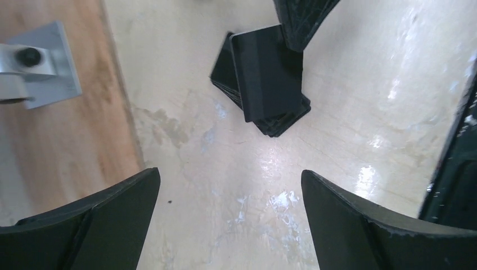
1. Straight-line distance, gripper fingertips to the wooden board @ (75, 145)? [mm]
306 millimetres
